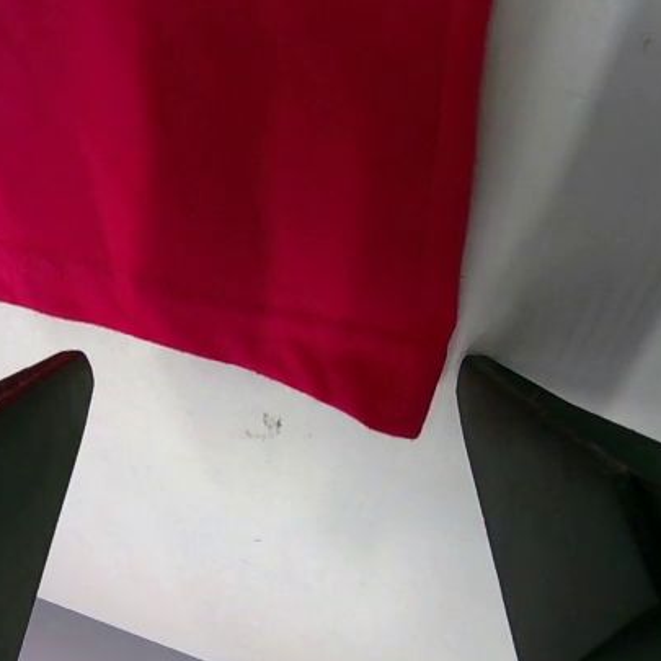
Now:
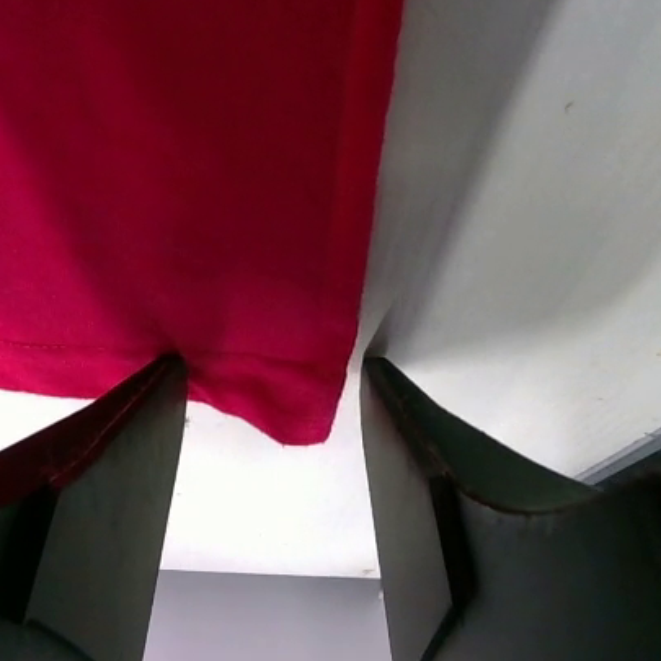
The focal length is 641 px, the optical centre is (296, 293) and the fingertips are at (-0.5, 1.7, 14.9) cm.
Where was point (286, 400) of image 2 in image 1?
[368, 375]
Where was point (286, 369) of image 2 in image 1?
[366, 337]
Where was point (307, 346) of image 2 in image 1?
[394, 312]
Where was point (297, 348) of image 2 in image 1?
[378, 313]
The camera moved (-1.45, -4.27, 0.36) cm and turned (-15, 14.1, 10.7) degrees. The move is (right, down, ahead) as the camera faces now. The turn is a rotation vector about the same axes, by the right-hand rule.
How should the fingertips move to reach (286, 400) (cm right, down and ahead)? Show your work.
Match in image 1: (368, 375)
Lens distortion: small
Without the rotation = (368, 375) rotated by (15, -14.1, -10.7) degrees = (208, 206)
Disparity in y = 206 - 400 = -194 px
Pixels from centre = 206 - 293 = -87 px
Depth = (focal length · move down - pixels from centre · move ahead) / disparity = (641 · (-4.27) - (-87) · 0.36) / (-194) = (-2737.07 - (-31.32)) / (-194) = -2705.75 / (-194) = 13.9 cm
Right of the camera = (x - centre x) · depth / focal length = (286 - 296) · 13.9 / 641 = -0.2 cm
Down from the camera = (y - centre y) · depth / focal length = (400 - 293) · 13.9 / 641 = 2.3 cm
Offset = (right, down, depth) - fingertips = (-0.2, 2.3, 13.9) - (-0.5, 1.7, 14.9) = (0.3, 0.6, -1.0) cm
Is that point where the fingertips would close? yes
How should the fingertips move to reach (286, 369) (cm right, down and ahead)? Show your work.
Match in image 1: (366, 337)
Lens distortion: small
Without the rotation = (366, 337) rotated by (15, -14.1, -10.7) degrees = (198, 168)
Disparity in y = 168 - 369 = -201 px
Pixels from centre = 168 - 293 = -125 px
Depth = (focal length · move down - pixels from centre · move ahead) / disparity = (641 · (-4.27) - (-125) · 0.36) / (-201) = (-2737.07 - (-45)) / (-201) = -2692.07 / (-201) = 13.4 cm
Right of the camera = (x - centre x) · depth / focal length = (286 - 296) · 13.4 / 641 = -0.2 cm
Down from the camera = (y - centre y) · depth / focal length = (369 - 293) · 13.4 / 641 = 1.6 cm
Offset = (right, down, depth) - fingertips = (-0.2, 1.6, 13.4) - (-0.5, 1.7, 14.9) = (0.3, -0.1, -1.5) cm
Is that point where the fingertips would close? maybe
